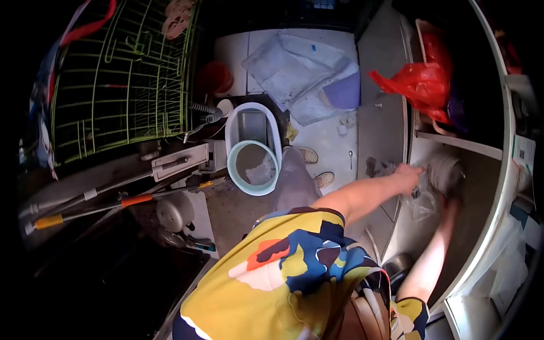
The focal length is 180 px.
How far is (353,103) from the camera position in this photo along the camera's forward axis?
101.0 centimetres

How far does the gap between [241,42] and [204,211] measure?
138.9 cm

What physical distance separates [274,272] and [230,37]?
1.55m

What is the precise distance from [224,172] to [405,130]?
3.584 feet

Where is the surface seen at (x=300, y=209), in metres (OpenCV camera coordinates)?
(0.027, 0.045, 0.243)

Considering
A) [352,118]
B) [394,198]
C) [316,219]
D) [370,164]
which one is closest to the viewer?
[316,219]

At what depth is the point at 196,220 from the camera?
1376mm

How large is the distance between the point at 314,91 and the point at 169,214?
1.42m

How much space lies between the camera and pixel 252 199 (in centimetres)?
135.2

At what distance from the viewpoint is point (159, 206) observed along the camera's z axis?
1.17 metres

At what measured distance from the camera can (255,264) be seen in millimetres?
132

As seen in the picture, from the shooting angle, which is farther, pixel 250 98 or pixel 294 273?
pixel 250 98

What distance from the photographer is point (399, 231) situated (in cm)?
51.9

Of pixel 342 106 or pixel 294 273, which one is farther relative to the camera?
pixel 342 106

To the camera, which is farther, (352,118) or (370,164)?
(352,118)

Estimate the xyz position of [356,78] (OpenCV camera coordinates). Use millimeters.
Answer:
(490, -652, 935)

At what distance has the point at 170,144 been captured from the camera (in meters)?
0.81

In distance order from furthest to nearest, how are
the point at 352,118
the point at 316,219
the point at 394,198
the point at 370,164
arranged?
the point at 352,118 > the point at 370,164 > the point at 394,198 > the point at 316,219

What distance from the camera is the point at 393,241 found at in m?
0.54

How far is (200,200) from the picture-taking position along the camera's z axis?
1.31 metres

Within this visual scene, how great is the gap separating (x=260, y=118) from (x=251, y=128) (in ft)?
0.34

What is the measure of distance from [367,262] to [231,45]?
4.913 ft

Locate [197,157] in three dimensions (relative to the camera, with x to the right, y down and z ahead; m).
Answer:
(-0.484, -0.115, 0.912)
